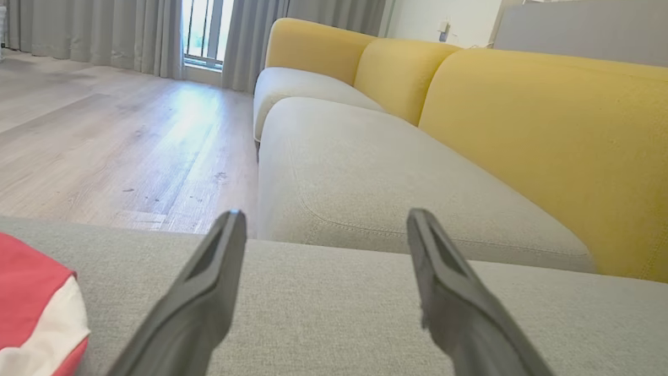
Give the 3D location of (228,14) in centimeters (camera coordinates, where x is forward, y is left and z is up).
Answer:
(344.5, 88.8, 145.9)

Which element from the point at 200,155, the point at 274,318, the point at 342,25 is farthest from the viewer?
the point at 342,25

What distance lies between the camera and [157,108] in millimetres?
2323

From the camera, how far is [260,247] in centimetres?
40.5

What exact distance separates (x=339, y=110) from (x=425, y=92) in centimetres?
55.2

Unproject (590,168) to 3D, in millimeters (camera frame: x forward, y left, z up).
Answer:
(830, -514, 39)

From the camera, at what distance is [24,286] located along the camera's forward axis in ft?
0.770

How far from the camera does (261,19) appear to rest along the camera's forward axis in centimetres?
335.8

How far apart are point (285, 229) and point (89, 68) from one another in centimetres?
311.2

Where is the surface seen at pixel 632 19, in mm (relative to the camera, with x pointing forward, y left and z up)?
(1163, -847, 477)

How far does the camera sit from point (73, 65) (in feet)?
9.874

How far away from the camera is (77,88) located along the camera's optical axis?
7.748 ft

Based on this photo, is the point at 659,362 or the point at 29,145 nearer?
the point at 659,362

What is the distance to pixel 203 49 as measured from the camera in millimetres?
3524

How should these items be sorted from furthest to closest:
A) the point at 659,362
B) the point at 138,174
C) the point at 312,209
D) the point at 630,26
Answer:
the point at 138,174 > the point at 630,26 > the point at 312,209 > the point at 659,362

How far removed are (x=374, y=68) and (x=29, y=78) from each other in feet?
6.711

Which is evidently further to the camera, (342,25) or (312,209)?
(342,25)

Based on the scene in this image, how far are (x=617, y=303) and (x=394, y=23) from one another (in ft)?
9.913

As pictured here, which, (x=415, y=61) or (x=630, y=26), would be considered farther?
(x=415, y=61)

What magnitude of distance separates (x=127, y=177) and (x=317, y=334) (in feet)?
4.269

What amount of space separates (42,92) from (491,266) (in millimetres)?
2470

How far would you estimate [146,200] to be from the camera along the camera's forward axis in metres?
1.262

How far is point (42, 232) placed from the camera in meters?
0.356
